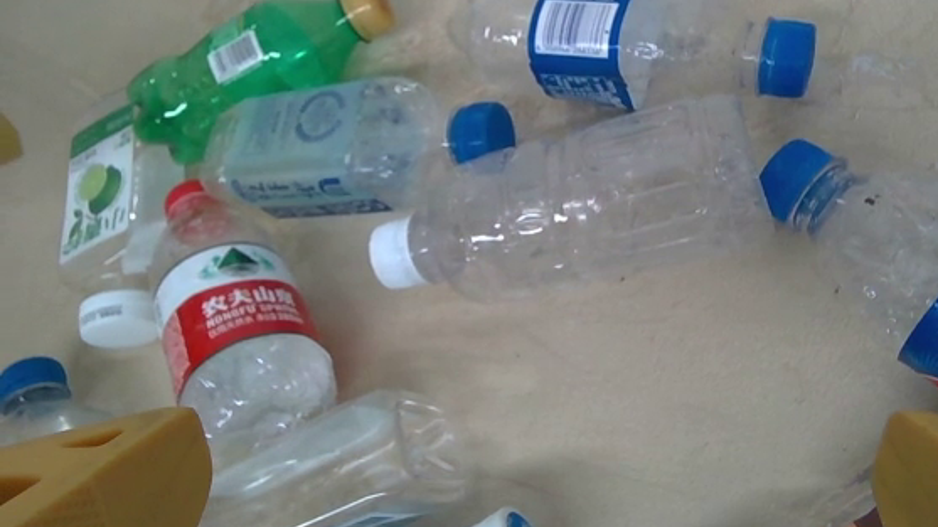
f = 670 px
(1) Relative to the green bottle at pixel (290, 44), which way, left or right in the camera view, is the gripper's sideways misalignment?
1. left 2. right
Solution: 2
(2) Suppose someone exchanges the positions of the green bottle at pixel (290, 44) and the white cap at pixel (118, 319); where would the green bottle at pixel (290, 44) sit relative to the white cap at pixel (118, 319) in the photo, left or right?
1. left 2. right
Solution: 1
